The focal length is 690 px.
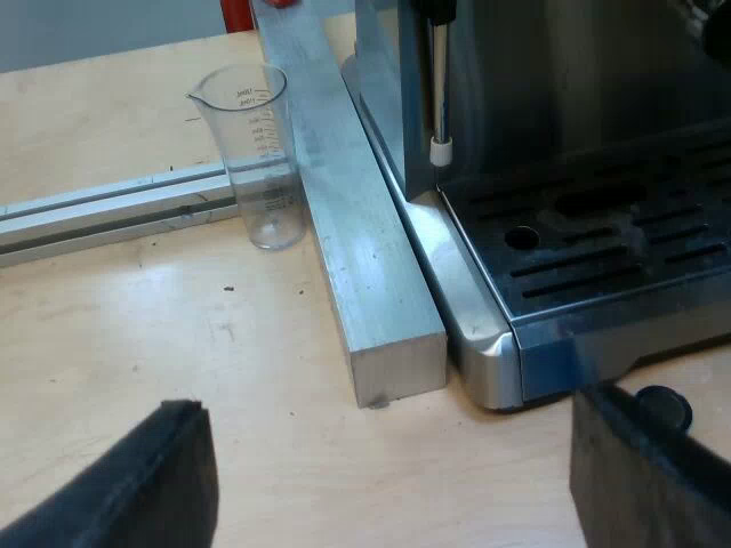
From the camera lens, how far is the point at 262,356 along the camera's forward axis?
412mm

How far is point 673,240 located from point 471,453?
15.9 centimetres

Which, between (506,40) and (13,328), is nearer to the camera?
(506,40)

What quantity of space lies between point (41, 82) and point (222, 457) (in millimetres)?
454

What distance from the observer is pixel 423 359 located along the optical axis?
14.35 inches

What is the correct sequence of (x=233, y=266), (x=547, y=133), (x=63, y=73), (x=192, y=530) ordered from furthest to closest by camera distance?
(x=63, y=73) → (x=233, y=266) → (x=547, y=133) → (x=192, y=530)

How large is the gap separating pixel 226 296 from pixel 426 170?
0.151 meters

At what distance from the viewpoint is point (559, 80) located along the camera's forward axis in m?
0.392

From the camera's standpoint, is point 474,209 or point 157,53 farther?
point 157,53

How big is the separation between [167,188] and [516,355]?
0.903 feet

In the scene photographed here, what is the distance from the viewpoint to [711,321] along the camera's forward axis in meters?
0.367

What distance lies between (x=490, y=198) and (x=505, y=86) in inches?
2.48

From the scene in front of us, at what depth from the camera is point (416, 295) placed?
36.9 centimetres

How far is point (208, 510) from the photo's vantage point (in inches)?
4.55

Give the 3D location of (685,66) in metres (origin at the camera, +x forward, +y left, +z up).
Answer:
(0.408, -0.181, 0.131)

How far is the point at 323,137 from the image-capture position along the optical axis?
18.60 inches

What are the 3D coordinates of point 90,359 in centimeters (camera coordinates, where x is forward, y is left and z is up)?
(42.1, 17.1, -4.1)

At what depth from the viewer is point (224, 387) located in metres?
0.399

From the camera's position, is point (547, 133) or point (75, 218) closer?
point (547, 133)

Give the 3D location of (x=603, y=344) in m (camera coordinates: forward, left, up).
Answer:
(0.352, -0.116, -0.027)

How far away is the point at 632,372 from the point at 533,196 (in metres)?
0.114

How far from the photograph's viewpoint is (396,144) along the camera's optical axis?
0.422 metres

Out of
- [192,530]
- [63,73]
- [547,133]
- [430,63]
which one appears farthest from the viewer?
[63,73]
